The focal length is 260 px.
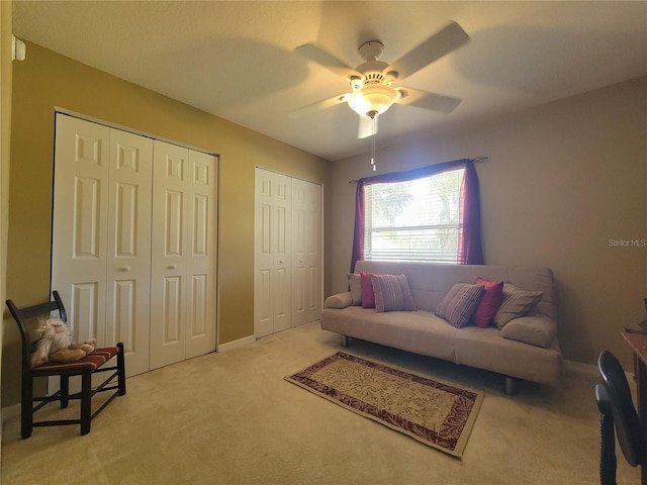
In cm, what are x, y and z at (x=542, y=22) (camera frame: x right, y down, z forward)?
(137, -138, 165)

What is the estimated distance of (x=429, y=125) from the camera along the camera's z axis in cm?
309

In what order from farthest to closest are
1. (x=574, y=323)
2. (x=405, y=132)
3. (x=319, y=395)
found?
(x=405, y=132) > (x=574, y=323) > (x=319, y=395)

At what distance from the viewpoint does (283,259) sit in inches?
144

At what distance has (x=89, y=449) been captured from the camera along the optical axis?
4.86 feet

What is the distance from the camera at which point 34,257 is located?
6.02 ft

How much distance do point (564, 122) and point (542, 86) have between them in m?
0.52

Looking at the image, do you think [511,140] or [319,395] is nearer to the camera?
[319,395]

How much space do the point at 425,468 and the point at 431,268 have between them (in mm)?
2010

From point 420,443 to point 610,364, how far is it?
107cm

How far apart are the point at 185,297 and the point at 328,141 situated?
2579 mm

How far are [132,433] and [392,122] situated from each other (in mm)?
3503

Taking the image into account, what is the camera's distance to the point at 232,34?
177 cm

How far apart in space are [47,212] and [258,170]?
1988 millimetres

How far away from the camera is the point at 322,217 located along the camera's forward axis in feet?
13.9

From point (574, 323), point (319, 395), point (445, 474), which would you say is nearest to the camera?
point (445, 474)

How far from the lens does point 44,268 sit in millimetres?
1873

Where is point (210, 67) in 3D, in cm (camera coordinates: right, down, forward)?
(-90, -139, 209)

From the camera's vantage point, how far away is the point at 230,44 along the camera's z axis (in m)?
1.86

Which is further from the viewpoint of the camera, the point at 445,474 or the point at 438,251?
the point at 438,251

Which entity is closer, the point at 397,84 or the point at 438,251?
the point at 397,84

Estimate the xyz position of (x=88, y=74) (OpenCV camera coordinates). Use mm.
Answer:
(-1850, -1325, 2066)

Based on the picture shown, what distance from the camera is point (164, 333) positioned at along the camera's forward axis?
2506 millimetres
